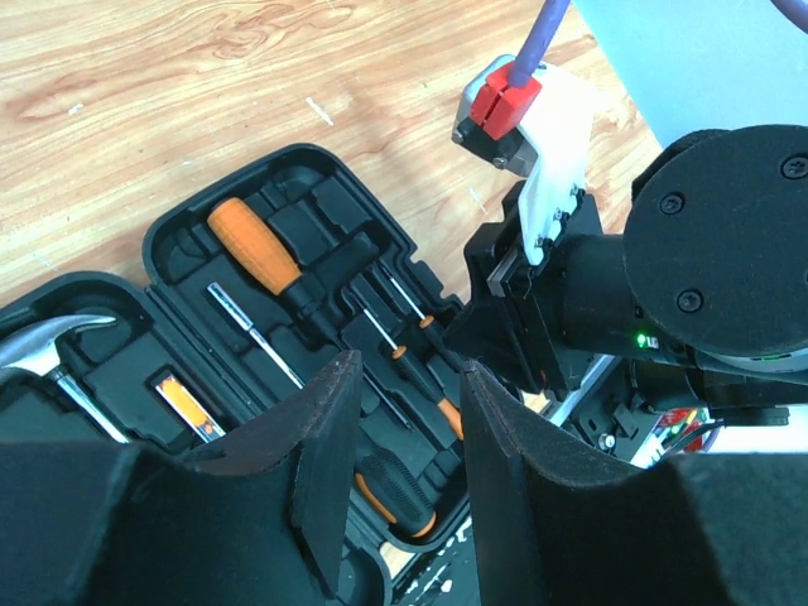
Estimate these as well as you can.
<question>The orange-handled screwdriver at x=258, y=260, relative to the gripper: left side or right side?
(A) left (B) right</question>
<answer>(A) left</answer>
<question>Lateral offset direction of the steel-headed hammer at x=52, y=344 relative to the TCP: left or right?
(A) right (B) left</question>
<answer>(B) left</answer>
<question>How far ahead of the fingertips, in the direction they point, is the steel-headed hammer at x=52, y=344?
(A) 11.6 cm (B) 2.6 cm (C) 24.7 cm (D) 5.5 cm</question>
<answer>(D) 5.5 cm</answer>
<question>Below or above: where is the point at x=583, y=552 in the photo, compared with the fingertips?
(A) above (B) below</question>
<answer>(B) below</answer>
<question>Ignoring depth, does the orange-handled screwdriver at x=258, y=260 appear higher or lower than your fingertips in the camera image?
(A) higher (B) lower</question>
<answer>(A) higher</answer>
